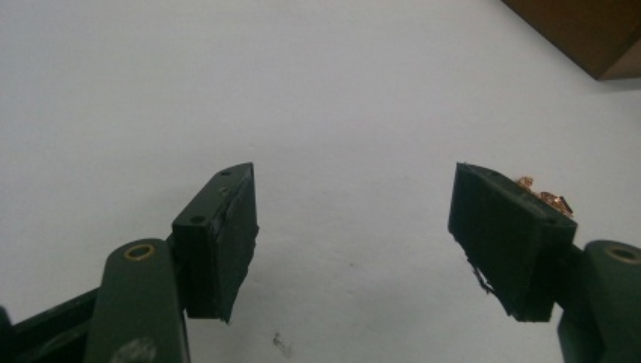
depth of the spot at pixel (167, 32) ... 0.21 meters
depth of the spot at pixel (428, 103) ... 0.20 meters
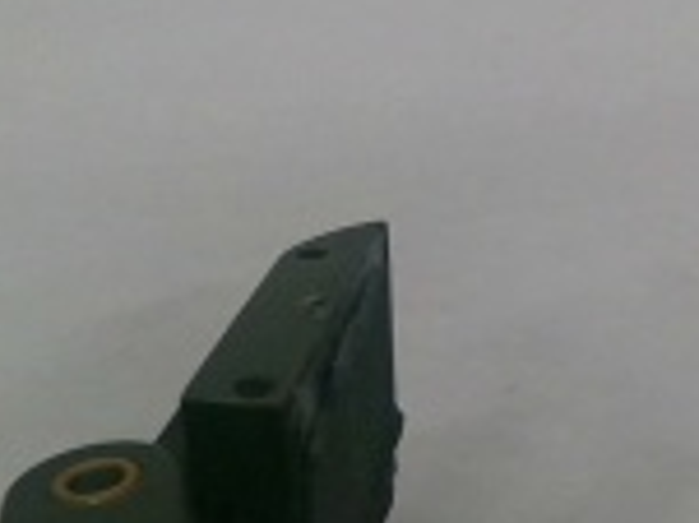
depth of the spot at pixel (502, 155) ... 0.16 meters
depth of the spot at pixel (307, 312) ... 0.08 meters
